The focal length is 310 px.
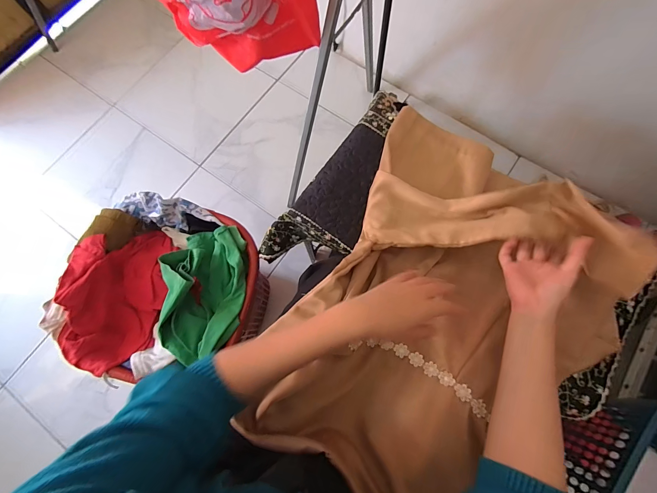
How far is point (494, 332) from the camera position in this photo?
48.8 cm

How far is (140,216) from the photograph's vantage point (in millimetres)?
753

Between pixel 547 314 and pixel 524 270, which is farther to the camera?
pixel 524 270

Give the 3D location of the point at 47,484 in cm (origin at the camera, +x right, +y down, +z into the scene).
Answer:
(-18.3, 15.5, 20.5)

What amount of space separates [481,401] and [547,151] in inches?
44.83

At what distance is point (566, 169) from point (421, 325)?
1.21 metres

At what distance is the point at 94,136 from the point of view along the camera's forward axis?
1.33 m

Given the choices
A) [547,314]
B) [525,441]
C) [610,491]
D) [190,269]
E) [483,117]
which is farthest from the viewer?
[483,117]

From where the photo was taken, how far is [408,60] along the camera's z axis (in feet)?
3.87

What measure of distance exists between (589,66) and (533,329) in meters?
1.02

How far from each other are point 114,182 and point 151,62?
0.55m

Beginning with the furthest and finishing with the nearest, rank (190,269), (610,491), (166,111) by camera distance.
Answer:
(166,111)
(190,269)
(610,491)

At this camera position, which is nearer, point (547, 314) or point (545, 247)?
point (547, 314)

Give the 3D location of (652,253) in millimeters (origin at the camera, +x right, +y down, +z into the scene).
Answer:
(449, 10, 435)

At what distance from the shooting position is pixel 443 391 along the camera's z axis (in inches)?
17.67

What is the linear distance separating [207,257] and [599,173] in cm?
135.8

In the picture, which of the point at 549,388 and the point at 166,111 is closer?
the point at 549,388

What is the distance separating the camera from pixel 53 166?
1.36m

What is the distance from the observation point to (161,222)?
2.493 feet

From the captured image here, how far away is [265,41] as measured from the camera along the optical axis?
65.4 centimetres

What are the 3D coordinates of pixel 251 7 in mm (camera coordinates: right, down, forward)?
(-140, -432, 569)

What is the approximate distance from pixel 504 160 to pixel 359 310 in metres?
1.16

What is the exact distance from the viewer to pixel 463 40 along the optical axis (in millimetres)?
1016
